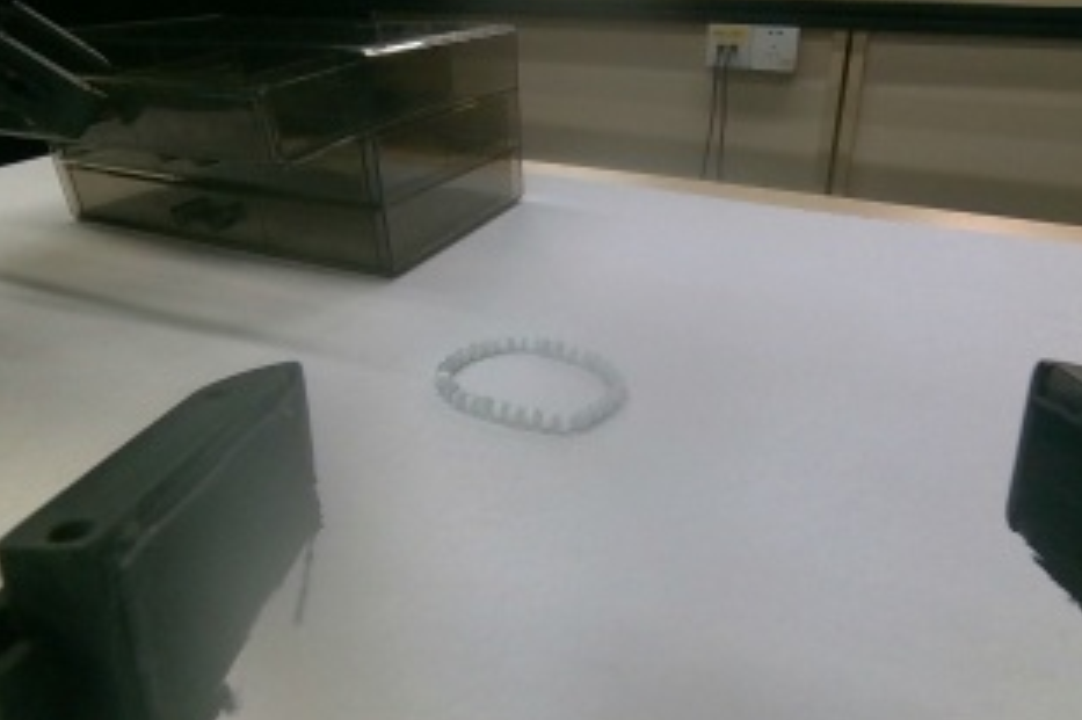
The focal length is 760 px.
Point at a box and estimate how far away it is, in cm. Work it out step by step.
Pixel: (300, 140)
Opposite edges: (42, 138), (519, 151)
Size in the image = sqrt((519 - 42)^2 + (151 - 138)^2) = 477 px
True size ≈ 22.6 cm
Distance from the camera = focal length * true size / size in the image = 760 * 22.6 / 477 = 36.0 cm
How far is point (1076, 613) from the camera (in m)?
0.181
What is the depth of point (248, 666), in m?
0.170
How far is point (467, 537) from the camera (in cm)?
20.7
